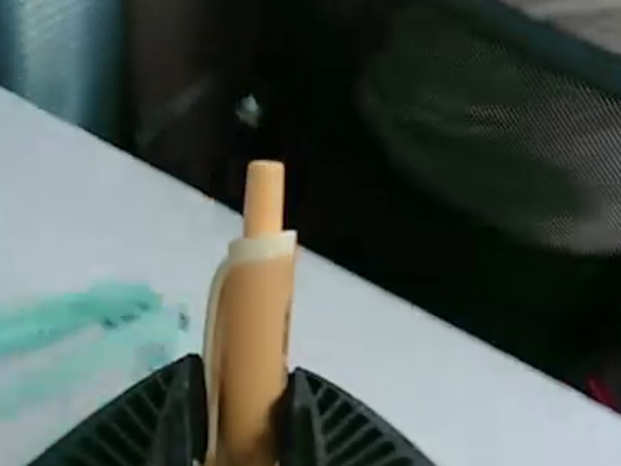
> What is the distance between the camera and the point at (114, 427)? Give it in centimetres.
11.2 centimetres
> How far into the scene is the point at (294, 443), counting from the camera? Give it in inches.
4.9 inches
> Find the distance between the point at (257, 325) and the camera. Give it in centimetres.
13.3 centimetres
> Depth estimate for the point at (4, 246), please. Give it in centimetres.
49.9 centimetres
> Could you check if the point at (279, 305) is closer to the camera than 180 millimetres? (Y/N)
Y
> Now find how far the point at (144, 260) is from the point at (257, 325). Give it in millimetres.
408 millimetres
